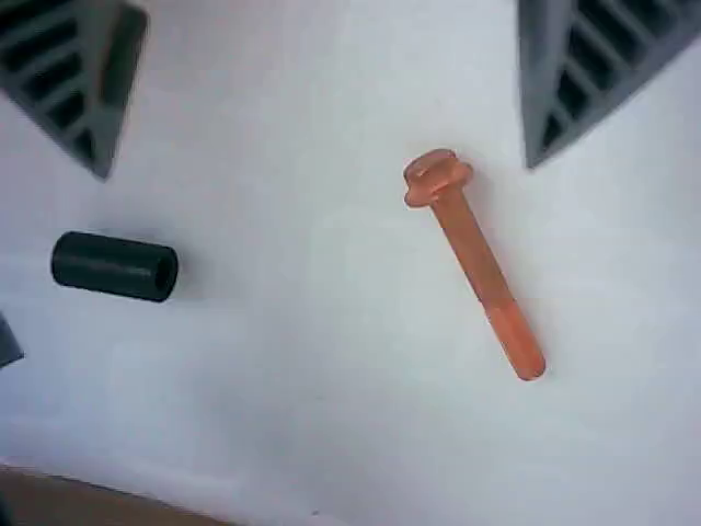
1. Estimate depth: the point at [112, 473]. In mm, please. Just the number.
227
